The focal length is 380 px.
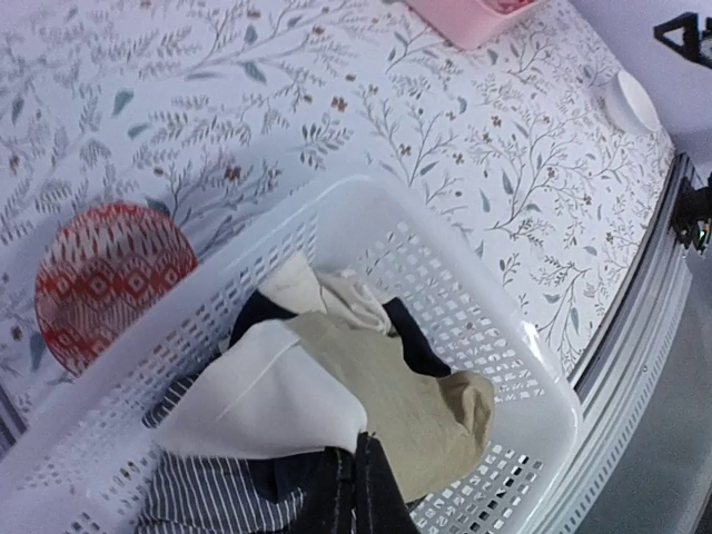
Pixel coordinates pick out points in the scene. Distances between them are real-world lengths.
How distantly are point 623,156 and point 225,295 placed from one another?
0.64 m

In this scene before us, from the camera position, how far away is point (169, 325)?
0.567 ft

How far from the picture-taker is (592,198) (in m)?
0.44

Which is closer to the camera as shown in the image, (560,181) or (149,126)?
(149,126)

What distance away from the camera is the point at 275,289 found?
0.23 m

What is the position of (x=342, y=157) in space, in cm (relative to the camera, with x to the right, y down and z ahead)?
(-1.0, -9.5, 33.7)

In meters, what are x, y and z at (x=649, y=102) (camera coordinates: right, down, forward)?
(0.528, -0.283, 0.492)

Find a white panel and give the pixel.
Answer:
(267, 402)

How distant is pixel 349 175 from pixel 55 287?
0.697 ft

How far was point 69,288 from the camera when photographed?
0.22m

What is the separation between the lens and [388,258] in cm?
25.4

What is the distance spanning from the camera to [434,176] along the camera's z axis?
36.4 cm

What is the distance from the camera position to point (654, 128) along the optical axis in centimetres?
46.7

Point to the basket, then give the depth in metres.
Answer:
(523, 367), 0.237 metres

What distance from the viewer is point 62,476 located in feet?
0.55

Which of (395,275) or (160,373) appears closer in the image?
(160,373)

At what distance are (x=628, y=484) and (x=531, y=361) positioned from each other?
1.231 ft

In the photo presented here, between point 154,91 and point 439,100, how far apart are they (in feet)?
0.98

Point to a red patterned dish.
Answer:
(111,284)

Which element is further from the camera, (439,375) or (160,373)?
(439,375)
